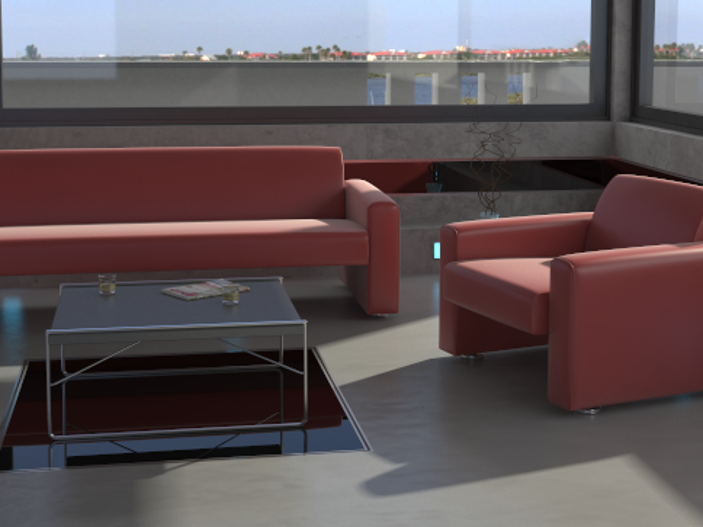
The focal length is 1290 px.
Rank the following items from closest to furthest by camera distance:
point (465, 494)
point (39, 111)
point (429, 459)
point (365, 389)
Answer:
point (465, 494)
point (429, 459)
point (365, 389)
point (39, 111)

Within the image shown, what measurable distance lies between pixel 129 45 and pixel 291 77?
1078 mm

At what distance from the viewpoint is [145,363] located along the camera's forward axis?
628cm

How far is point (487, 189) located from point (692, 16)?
5.93 ft

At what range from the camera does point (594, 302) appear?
5291mm

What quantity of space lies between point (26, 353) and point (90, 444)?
1.53 metres

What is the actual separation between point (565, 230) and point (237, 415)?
6.43ft

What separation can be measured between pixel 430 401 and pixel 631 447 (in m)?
0.97

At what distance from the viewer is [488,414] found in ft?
17.9

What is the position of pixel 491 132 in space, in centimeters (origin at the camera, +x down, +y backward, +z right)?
(-89, -872, 96)

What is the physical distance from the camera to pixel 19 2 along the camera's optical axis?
8222 mm

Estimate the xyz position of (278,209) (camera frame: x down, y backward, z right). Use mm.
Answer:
(-321, -7676, -435)

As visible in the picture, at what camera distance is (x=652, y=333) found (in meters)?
5.44

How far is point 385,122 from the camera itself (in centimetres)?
867

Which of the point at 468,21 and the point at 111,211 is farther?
the point at 468,21

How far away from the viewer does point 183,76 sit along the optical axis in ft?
27.8

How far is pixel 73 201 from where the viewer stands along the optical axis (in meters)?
7.49

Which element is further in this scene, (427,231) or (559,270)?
(427,231)

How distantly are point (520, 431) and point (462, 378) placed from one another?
32.1 inches

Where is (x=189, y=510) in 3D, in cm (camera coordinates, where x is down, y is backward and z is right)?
(82, -441, -54)

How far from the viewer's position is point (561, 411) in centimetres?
548

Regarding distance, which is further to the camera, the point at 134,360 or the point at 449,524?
the point at 134,360

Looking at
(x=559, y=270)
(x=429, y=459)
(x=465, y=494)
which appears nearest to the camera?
(x=465, y=494)
